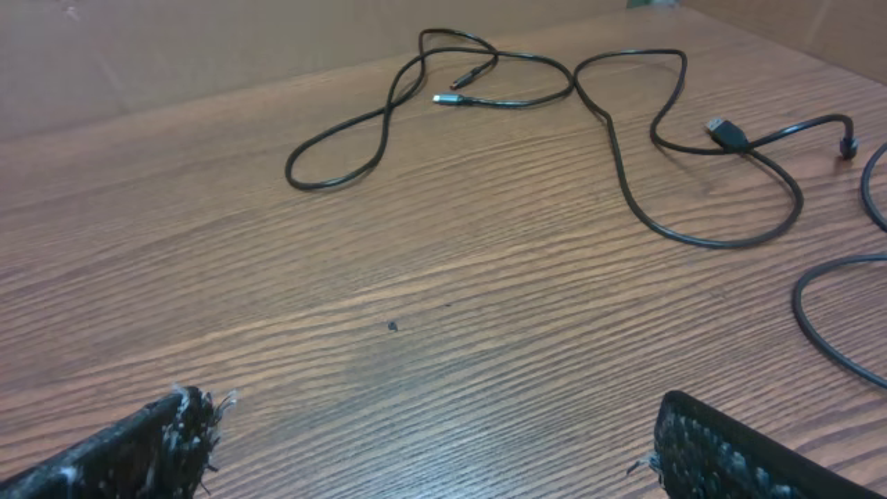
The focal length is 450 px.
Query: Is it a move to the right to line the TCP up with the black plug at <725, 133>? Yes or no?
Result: yes
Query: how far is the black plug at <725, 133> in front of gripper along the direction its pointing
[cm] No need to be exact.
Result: about 31 centimetres
